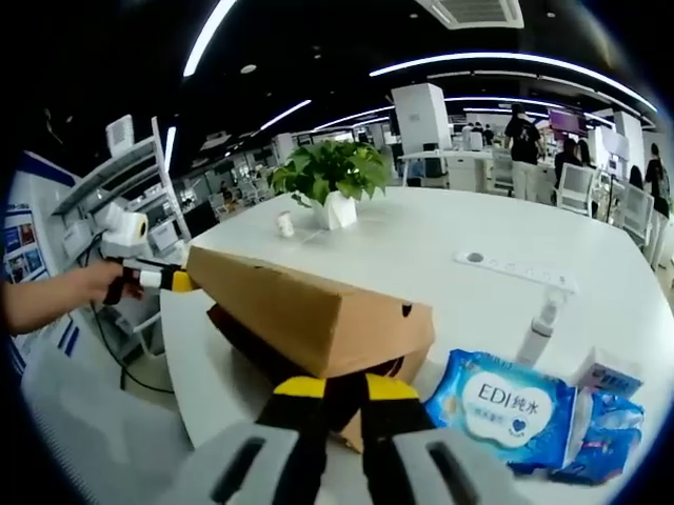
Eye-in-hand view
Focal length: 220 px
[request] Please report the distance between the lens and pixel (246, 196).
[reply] Around 5.454 m.
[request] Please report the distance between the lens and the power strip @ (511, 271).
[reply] Around 0.358 m.
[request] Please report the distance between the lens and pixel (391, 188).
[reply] Around 1.103 m.
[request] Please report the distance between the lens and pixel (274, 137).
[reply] Around 5.875 m.
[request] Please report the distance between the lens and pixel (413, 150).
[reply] Around 4.859 m.
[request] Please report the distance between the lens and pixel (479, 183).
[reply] Around 2.583 m.
